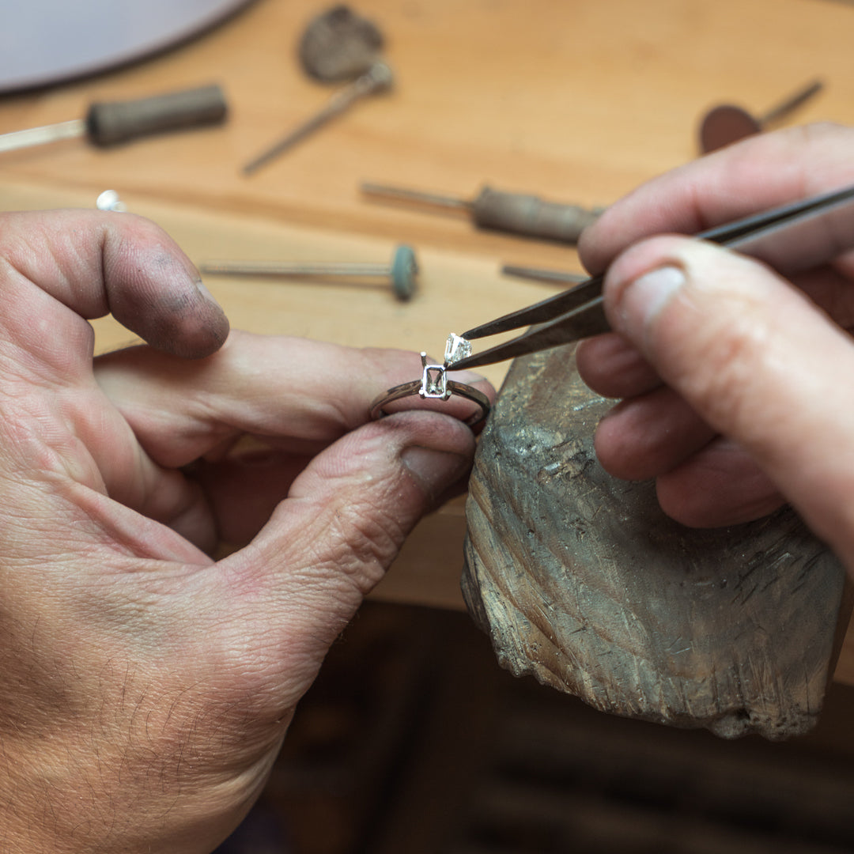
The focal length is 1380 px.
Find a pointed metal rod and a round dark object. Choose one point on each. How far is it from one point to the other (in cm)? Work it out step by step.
Pointed metal rod: pixel (330, 112), depth: about 33.6 cm
Round dark object: pixel (726, 127), depth: about 30.7 cm
Difference across the image: about 9.1 cm
Depth difference = 33.6 - 30.7 = 2.9 cm
Total distance = sqrt(difference across the image^2 + depth difference^2) = sqrt(9.1^2 + 2.9^2) = 9.6 cm
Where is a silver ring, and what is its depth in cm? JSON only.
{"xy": [435, 391], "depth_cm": 23.3}
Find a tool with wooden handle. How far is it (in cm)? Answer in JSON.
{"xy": [502, 210], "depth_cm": 30.8}
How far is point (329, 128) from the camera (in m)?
0.335
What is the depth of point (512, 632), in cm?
22.4
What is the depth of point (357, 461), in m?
0.236
